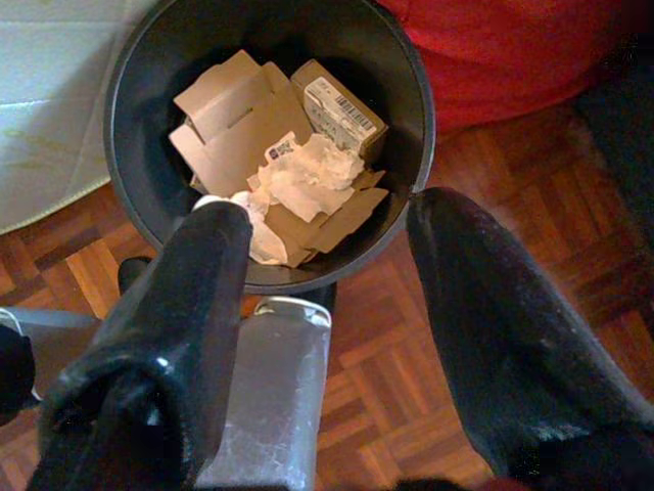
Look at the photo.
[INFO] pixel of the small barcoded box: [337, 106]
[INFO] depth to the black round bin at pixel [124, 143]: 391 mm
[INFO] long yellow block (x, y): can't see any long yellow block
